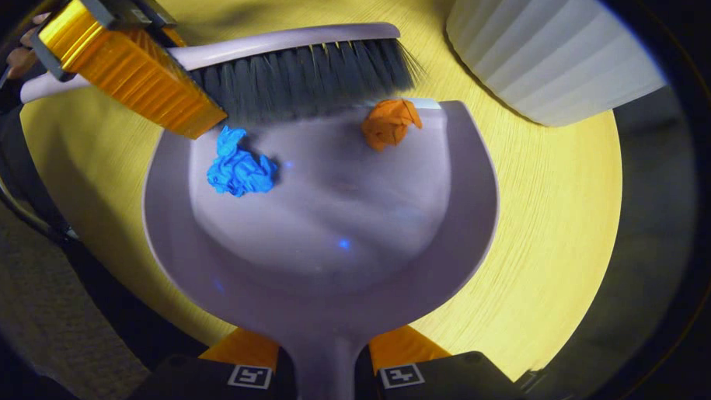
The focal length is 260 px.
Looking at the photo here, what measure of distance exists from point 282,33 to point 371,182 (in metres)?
0.116

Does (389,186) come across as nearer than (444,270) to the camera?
No

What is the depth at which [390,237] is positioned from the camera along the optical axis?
15.7cm

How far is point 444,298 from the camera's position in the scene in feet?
0.372

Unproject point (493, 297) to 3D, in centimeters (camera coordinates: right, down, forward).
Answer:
(12.1, 9.2, 17.4)

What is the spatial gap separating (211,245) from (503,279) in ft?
0.743

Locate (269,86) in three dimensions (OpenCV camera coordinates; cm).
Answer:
(-4.5, -7.1, 11.7)

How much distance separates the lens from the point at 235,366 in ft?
0.203

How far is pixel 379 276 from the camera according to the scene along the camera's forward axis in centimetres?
15.0

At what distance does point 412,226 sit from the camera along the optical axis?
16.0cm

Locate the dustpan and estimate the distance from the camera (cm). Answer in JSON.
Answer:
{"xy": [321, 276], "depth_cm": 14.6}

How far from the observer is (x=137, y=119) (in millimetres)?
152

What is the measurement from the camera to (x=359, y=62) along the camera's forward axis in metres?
0.126

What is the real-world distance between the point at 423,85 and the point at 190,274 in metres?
0.233

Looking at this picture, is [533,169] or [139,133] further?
[533,169]

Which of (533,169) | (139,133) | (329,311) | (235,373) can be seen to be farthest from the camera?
(533,169)

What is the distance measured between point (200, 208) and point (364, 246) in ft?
0.368

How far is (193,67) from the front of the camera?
0.088 metres
